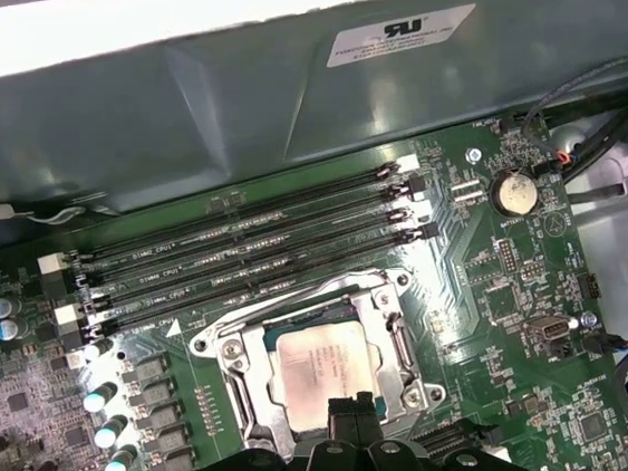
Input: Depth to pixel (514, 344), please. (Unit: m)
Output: 0.210m
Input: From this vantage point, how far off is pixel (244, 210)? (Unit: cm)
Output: 19.4cm
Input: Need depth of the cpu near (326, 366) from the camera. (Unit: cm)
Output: 18.9cm
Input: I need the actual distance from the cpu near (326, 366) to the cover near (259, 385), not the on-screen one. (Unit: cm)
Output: 2.9cm
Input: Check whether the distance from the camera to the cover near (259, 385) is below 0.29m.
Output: Yes
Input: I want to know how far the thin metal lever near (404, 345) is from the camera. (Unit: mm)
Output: 196mm
